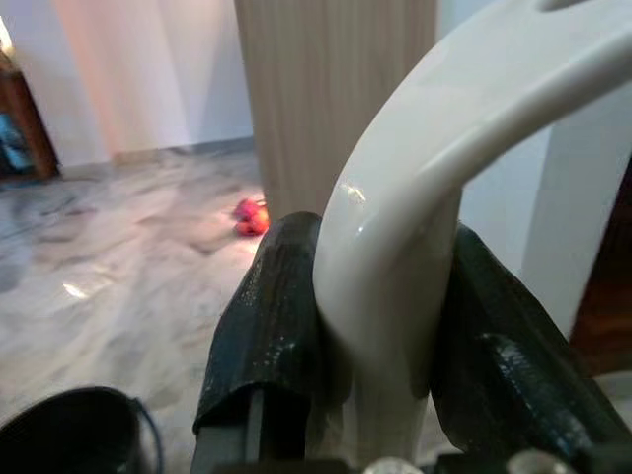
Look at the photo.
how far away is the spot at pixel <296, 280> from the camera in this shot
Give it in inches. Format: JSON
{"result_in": 2.4}
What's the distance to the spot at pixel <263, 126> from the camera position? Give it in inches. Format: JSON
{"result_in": 37.2}
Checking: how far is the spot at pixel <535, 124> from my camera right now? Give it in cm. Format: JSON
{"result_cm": 6.2}
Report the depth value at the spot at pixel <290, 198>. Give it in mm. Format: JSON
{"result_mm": 1030}
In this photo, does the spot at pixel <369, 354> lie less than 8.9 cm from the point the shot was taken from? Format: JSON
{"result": true}
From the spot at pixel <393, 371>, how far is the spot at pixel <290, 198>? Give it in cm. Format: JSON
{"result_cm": 97.5}
